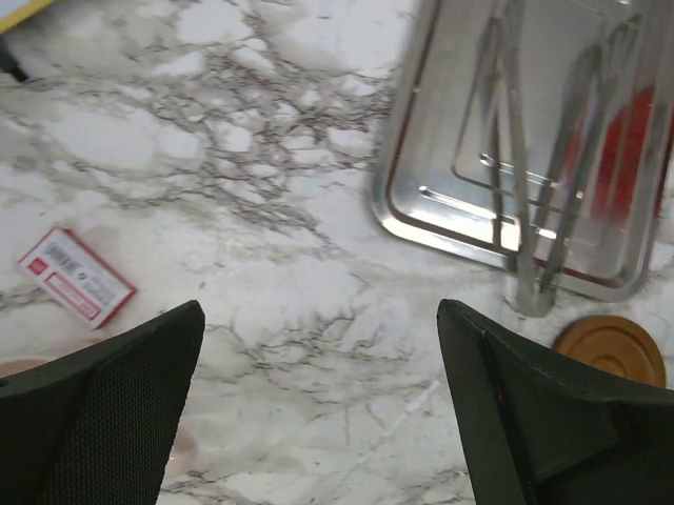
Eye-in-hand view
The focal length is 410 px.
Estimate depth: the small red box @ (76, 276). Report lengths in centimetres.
28.8 cm.

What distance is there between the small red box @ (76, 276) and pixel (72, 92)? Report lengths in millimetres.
142 mm.

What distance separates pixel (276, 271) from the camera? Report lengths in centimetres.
32.3 cm.

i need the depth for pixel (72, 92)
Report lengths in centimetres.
31.0 cm.

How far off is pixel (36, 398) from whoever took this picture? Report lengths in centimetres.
6.7 cm.

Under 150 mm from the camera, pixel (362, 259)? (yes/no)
No.

